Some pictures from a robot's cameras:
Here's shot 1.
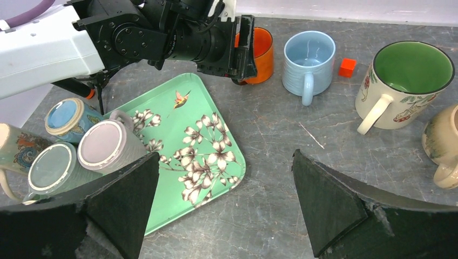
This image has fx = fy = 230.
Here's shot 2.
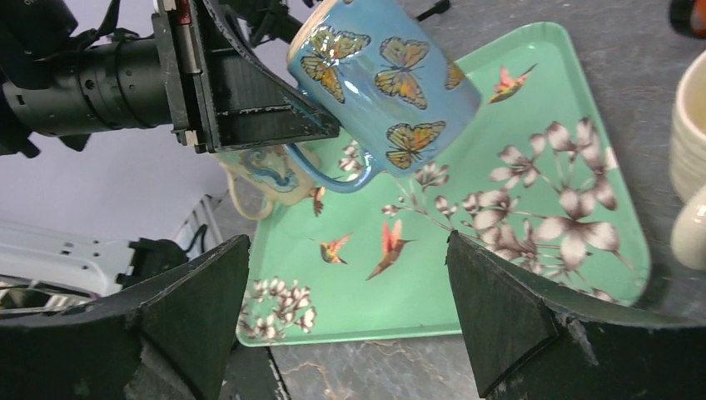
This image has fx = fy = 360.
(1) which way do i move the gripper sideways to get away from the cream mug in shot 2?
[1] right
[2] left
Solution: 2
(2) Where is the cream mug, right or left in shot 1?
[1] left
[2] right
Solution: 2
